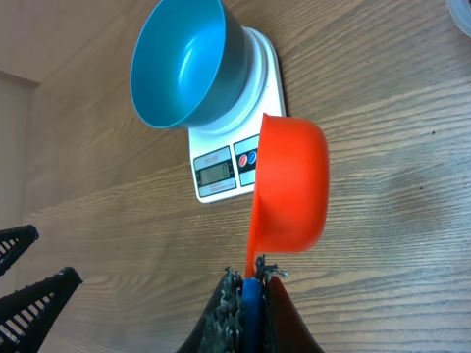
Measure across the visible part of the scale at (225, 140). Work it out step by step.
Actual size ≈ 21.9 cm
Edges: (203, 202), (270, 42)
Size in the image = sqrt((270 - 203)^2 + (202 - 42)^2) = 173 px
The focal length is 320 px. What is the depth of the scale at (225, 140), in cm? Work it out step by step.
Distance = focal length * actual size / size in the image = 320 * 21.9 / 173 = 40.5 cm
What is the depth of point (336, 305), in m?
0.319
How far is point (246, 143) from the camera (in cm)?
38.5
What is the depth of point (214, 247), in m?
0.426
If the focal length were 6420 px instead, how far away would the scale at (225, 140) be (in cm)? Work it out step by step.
Distance = focal length * actual size / size in the image = 6420 * 21.9 / 173 = 812.7 cm
